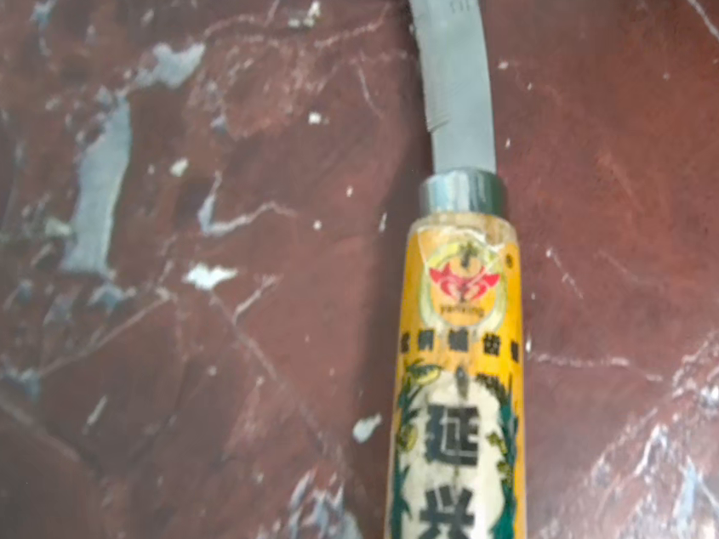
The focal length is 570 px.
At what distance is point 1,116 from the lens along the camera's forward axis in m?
0.13

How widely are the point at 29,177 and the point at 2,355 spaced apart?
32 mm

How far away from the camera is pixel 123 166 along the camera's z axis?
0.12 meters

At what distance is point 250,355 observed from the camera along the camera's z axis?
11.2cm

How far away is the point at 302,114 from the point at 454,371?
64mm

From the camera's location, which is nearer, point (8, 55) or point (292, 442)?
point (292, 442)

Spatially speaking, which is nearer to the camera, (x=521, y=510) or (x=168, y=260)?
(x=521, y=510)

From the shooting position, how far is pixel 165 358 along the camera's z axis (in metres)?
0.11

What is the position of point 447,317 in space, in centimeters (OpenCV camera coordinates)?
(1.4, 0.7, 9.0)

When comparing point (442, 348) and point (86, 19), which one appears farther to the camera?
point (86, 19)

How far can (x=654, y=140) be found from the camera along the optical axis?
0.388 ft

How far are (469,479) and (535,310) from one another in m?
0.04

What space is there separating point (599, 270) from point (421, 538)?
0.06 m

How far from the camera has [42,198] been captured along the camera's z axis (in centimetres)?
12.2

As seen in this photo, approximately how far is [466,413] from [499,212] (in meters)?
0.03

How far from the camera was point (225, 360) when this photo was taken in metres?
0.11

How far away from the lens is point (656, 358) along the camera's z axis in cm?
10.7

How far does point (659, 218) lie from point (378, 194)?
0.196ft

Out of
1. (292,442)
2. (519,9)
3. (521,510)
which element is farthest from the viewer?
(519,9)

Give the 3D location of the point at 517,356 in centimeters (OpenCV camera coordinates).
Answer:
(2.7, 1.4, 9.2)

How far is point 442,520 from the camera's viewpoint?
80 millimetres

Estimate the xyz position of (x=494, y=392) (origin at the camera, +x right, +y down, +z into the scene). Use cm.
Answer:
(2.1, 1.8, 8.6)

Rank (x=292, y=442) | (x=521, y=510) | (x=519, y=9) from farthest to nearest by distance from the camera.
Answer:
(x=519, y=9)
(x=292, y=442)
(x=521, y=510)
